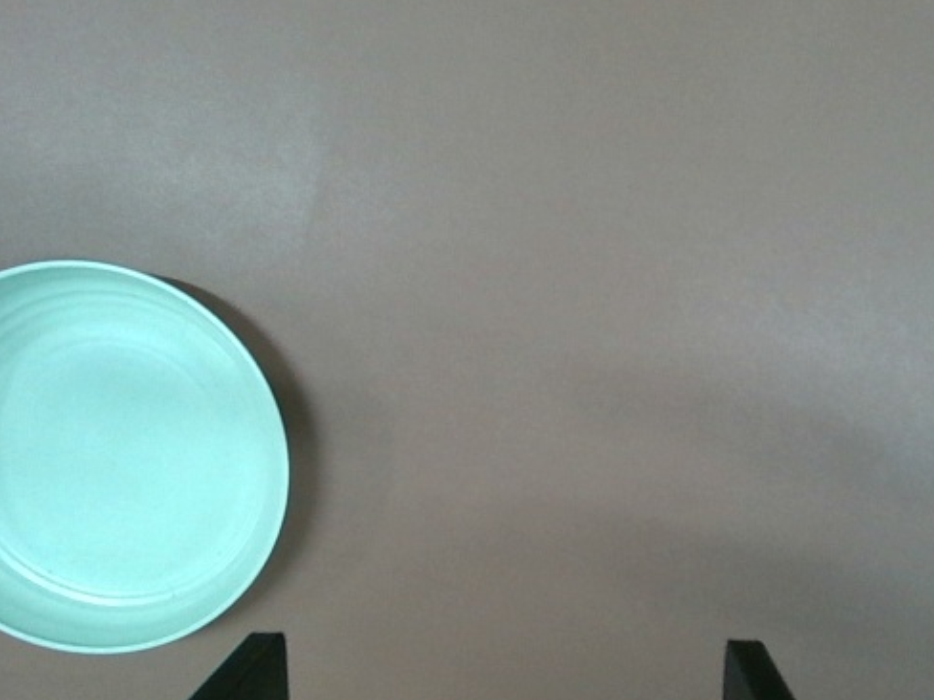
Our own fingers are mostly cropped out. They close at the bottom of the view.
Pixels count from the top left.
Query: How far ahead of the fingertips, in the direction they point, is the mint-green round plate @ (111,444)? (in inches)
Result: It's 8.8 in.
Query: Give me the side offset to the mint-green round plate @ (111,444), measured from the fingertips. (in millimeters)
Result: From here, 221 mm left.
